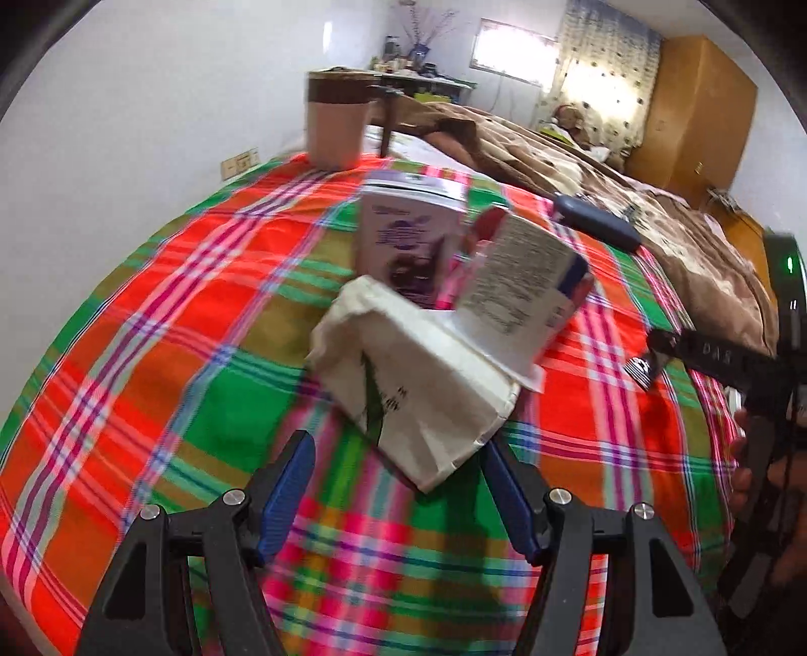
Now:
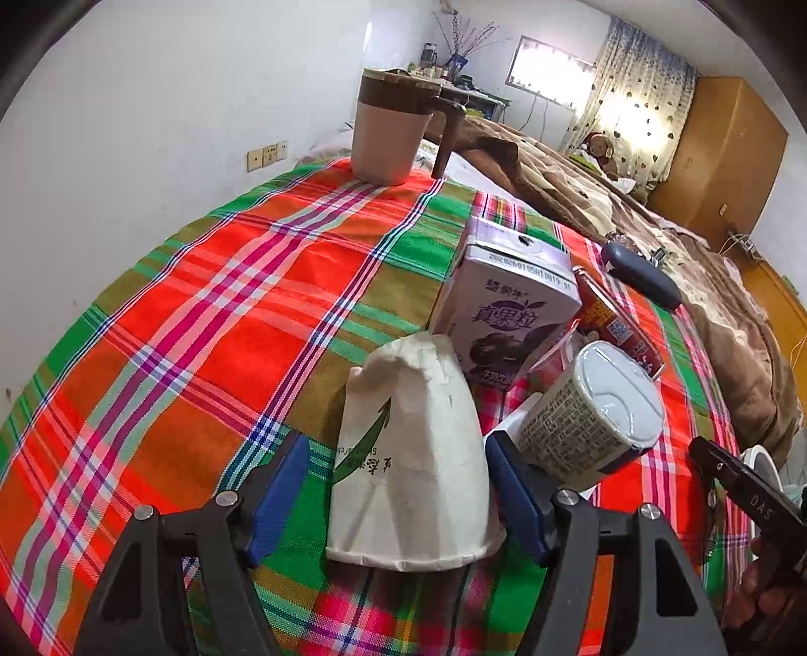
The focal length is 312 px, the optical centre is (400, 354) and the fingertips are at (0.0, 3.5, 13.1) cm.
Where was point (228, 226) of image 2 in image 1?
[200, 219]
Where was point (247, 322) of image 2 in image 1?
[213, 283]
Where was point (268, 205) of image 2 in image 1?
[234, 199]
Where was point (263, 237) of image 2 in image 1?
[228, 223]
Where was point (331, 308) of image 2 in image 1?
[279, 264]
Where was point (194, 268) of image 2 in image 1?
[173, 254]
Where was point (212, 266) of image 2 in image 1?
[187, 250]
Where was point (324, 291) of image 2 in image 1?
[275, 254]
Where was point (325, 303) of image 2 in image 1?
[275, 262]
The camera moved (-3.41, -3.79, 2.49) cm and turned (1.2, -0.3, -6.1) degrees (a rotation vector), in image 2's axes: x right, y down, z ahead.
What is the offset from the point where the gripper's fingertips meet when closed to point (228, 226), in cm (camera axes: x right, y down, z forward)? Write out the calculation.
Same point in image 1: (200, 219)
Lens distortion: too large to triangulate
Depth by eye: about 20.3 cm
Right of the camera: about -13.6 cm
Down from the camera: about -10.1 cm
From the fingertips = (right, down, depth) - fingertips = (-13.6, -10.1, 20.3) - (0.0, 3.5, 13.1) = (-13.6, -13.6, 7.2) cm
Between the fingers? no
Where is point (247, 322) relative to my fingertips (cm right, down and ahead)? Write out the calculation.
Same point in image 1: (213, 283)
Lens distortion: too large to triangulate
Depth by eye: about 14.9 cm
Right of the camera: about -8.1 cm
Down from the camera: about -1.7 cm
From the fingertips = (right, down, depth) - fingertips = (-8.1, -1.7, 14.9) - (0.0, 3.5, 13.1) = (-8.1, -5.2, 1.8) cm
Between the fingers? no
